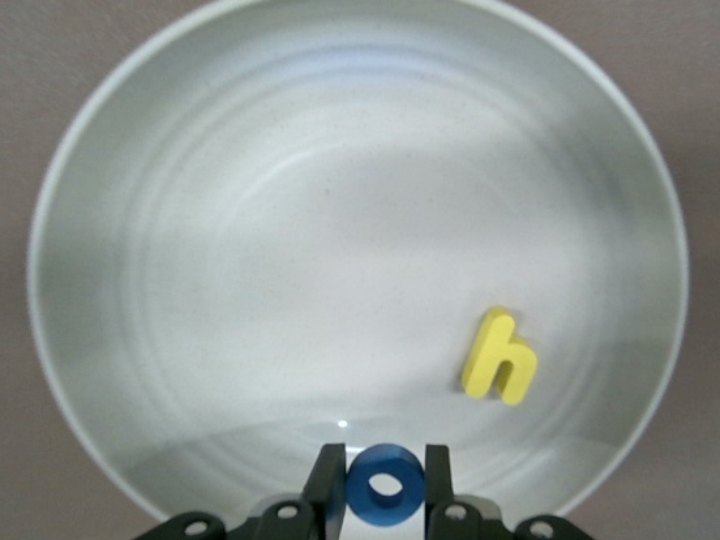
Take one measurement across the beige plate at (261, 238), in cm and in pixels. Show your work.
True size ≈ 18.9 cm
Edge pixels: (29, 251), (686, 251)
Apparent size = 686 − 29 = 657 px
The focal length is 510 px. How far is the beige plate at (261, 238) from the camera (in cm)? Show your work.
Distance = focal length × true size ÷ apparent size = 510 × 18.9 ÷ 657 = 14.7 cm
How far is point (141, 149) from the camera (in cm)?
14.2
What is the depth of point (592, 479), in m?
0.18
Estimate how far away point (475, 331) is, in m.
0.18
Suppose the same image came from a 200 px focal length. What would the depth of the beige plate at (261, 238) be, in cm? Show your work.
Distance = focal length × true size ÷ apparent size = 200 × 18.9 ÷ 657 = 5.8 cm
